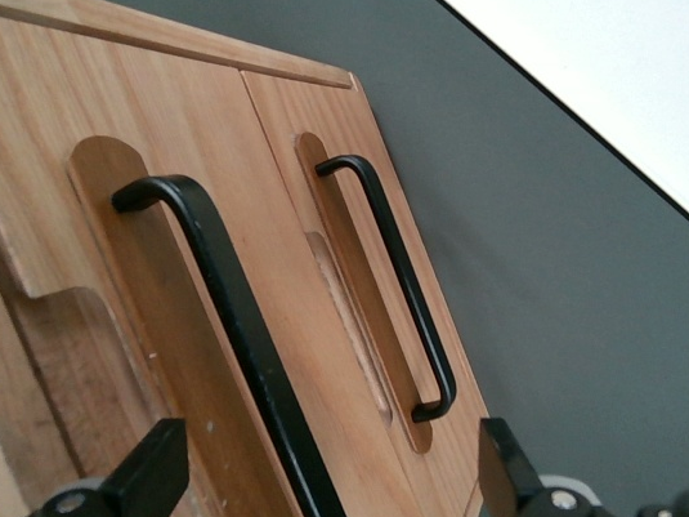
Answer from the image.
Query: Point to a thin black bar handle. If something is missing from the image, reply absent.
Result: <231, 321>
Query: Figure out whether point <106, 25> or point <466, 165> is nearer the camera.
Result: point <106, 25>
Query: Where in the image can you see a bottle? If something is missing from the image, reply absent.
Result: absent
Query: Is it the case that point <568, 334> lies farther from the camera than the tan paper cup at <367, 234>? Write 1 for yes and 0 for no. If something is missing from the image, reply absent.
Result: absent
